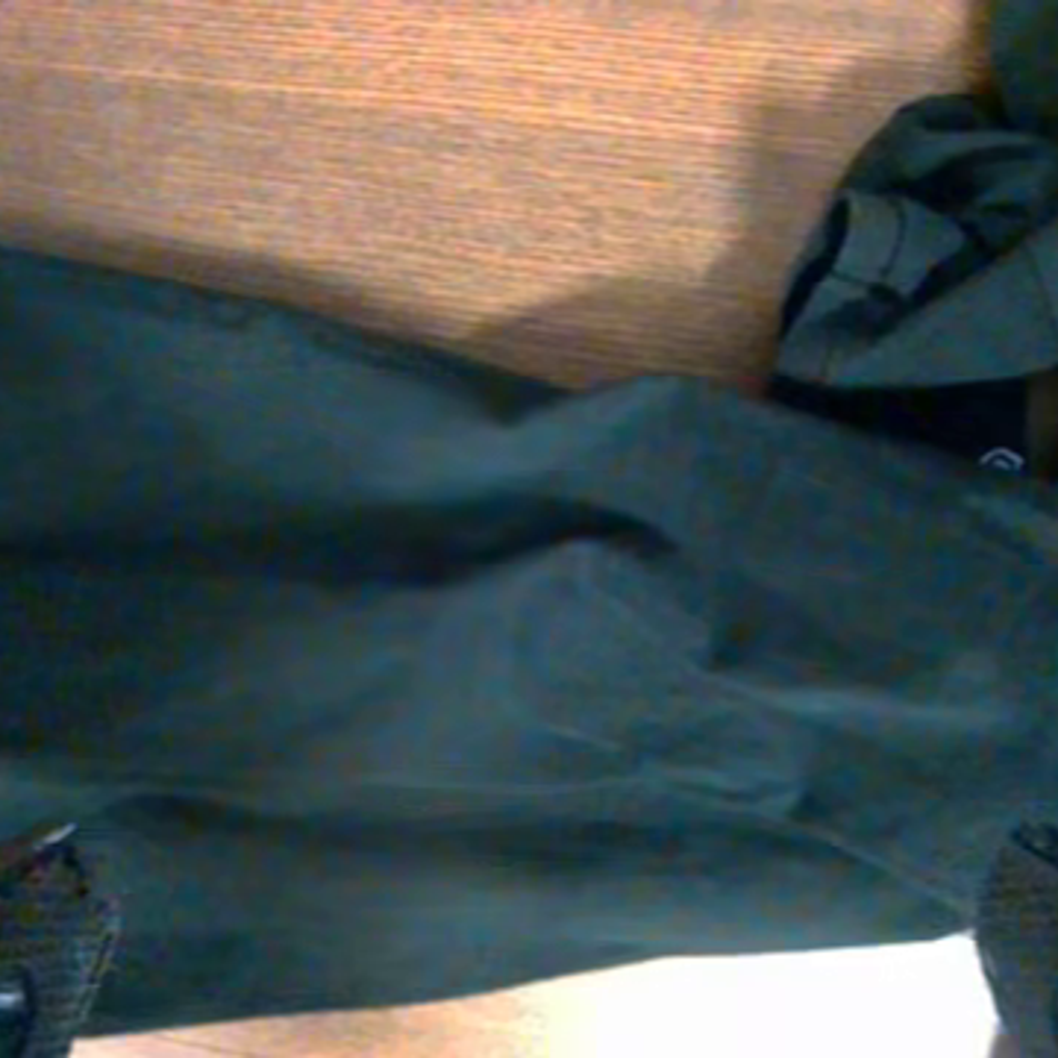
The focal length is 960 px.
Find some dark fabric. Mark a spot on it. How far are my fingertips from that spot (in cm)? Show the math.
Where the fingertips would meet: pixel (539, 876), depth ≈ 9.5 cm
Dark fabric: pixel (506, 680), depth ≈ 31.8 cm
Forward = object depth - fingertip depth = 31.8 - 9.5 = 22.3 cm
Right of the fingertips ≈ -1.1 cm
Down from the fingertips ≈ 1.6 cm
Total distance = √(forward² + right² + down²) = √(22.3² + (-1.1)² + 1.6²) = 22.4 cm
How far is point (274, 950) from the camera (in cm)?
34.2
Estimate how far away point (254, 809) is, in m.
0.334
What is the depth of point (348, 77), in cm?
30.7
